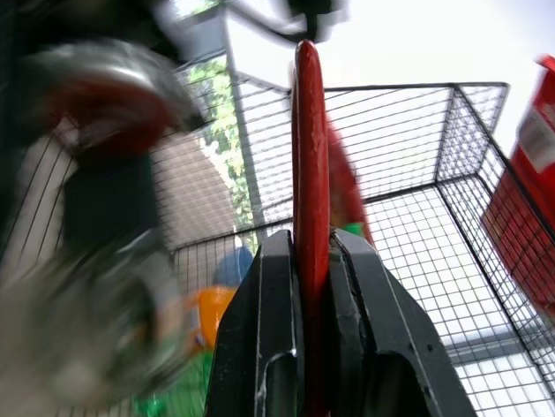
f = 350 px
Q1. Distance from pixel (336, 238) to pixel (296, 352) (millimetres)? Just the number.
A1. 30

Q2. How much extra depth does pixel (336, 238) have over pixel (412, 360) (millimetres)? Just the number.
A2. 24

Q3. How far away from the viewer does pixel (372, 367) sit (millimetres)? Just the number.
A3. 58

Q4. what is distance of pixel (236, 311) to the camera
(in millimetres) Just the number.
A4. 66

